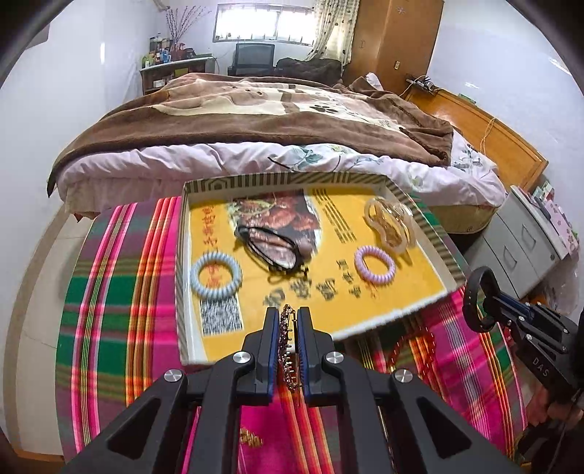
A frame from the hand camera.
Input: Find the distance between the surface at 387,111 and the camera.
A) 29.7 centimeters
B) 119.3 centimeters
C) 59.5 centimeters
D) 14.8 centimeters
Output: B)
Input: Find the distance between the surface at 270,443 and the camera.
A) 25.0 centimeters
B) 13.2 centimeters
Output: B)
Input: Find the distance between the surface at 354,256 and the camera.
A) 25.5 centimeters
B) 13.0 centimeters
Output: A)
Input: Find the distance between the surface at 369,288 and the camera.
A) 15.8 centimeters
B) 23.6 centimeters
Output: B)
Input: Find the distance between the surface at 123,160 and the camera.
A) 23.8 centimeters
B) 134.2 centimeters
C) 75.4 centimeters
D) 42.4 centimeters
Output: D)
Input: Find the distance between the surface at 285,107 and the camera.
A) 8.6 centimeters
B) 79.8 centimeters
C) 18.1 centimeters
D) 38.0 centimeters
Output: B)
